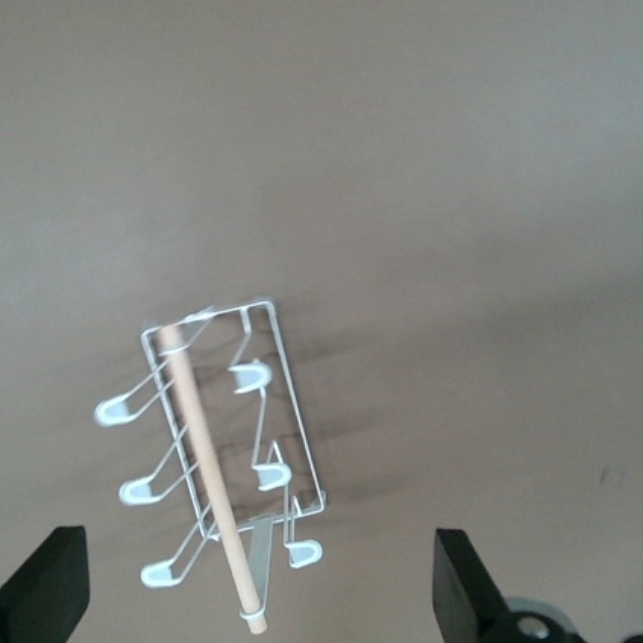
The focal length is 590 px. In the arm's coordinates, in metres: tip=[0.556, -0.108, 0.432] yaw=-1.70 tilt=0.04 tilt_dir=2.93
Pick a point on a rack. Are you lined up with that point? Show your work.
Rack: pixel (273, 467)
Where the gripper would land: (289, 349)
Error right in the picture ≈ -0.010 m
Error up in the picture ≈ -0.068 m
Picture right, in the arm's axes = (cos(yaw), sin(yaw)) = (cos(-1.70), sin(-1.70)) = (-0.129, -0.992)
Picture up, in the arm's axes = (-sin(yaw), cos(yaw)) = (0.992, -0.129)
Move = error right * picture right + error up * picture up = -0.010 * (-0.129, -0.992) + (-0.068) * (0.992, -0.129) = (-0.066, 0.019) m
New position = tip + move = (0.556, -0.108) + (-0.066, 0.019) = (0.490, -0.089) m
Distance to move = sqrt((-0.066)^2 + 0.019^2) = 0.069 m
Lined up (within 0.02 m)? 0.069 >= 0.02, so no
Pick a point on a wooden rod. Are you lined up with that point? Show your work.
Wooden rod: pixel (182, 388)
Where the gripper would land: (289, 349)
Error right in the picture ≈ -0.072 m
Error up in the picture ≈ -0.001 m
Picture right, in the arm's axes = (cos(yaw), sin(yaw)) = (cos(-1.70), sin(-1.70)) = (-0.129, -0.992)
Picture up, in the arm's axes = (-sin(yaw), cos(yaw)) = (0.992, -0.129)
Move = error right * picture right + error up * picture up = -0.072 * (-0.129, -0.992) + (-0.001) * (0.992, -0.129) = (0.008, 0.072) m
New position = tip + move = (0.556, -0.108) + (0.008, 0.072) = (0.564, -0.036) m
Distance to move = sqrt(0.008^2 + 0.072^2) = 0.072 m
Lined up (within 0.02 m)? 0.072 >= 0.02, so no
